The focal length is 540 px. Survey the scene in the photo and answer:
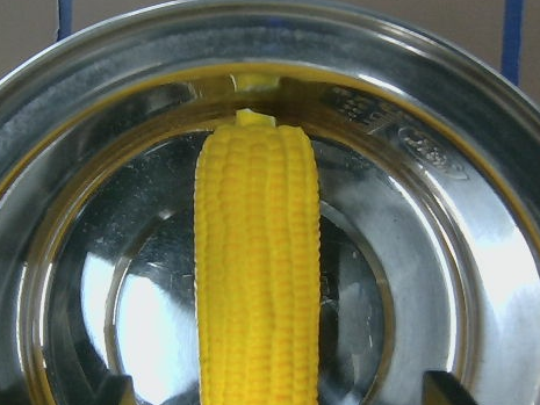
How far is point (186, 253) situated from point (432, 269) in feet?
0.372

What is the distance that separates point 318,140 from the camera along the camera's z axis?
0.227 meters

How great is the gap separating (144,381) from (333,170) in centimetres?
13.6

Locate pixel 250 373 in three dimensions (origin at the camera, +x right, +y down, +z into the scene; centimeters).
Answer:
(-0.7, 6.3, 19.9)

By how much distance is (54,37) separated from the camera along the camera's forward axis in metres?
0.286

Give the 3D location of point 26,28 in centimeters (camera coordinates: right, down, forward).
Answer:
(-13.3, -9.5, 28.5)

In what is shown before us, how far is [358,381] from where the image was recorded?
258mm

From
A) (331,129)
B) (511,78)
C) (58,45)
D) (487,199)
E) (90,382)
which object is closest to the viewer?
(58,45)

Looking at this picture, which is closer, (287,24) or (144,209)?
(287,24)

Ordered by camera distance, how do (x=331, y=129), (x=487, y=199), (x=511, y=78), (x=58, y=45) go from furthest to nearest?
(x=511, y=78)
(x=331, y=129)
(x=487, y=199)
(x=58, y=45)

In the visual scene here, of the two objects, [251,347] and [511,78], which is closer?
[251,347]

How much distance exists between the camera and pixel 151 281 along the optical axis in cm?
26.0

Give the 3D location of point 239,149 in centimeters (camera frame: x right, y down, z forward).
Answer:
(-1.1, -2.0, 19.7)

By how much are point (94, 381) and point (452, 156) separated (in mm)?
184

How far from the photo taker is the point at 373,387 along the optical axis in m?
0.257

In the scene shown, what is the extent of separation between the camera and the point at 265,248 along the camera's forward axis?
0.197 meters

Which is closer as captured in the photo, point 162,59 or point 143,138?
point 162,59

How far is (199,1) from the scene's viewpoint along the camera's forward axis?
0.547 feet

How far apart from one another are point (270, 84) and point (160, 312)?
0.429 feet

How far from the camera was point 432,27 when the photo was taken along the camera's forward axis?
0.969ft

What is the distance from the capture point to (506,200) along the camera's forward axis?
18.3 centimetres

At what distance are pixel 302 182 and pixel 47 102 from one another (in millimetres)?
92

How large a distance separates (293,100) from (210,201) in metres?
0.048
